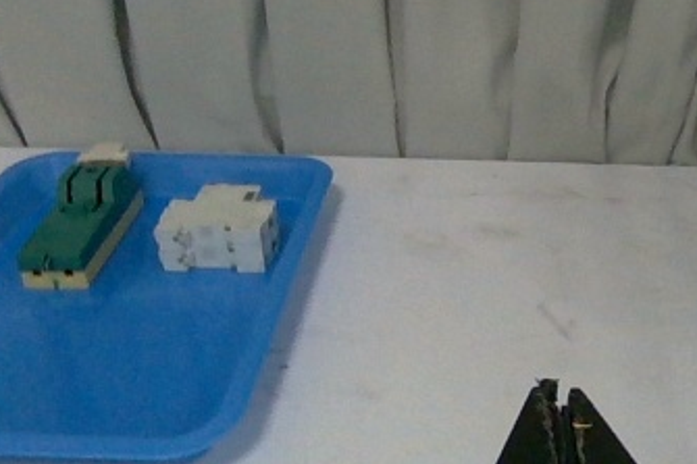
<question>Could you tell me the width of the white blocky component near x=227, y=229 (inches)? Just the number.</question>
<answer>3.3</answer>
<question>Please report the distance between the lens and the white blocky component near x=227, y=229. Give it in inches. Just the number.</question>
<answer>22.9</answer>
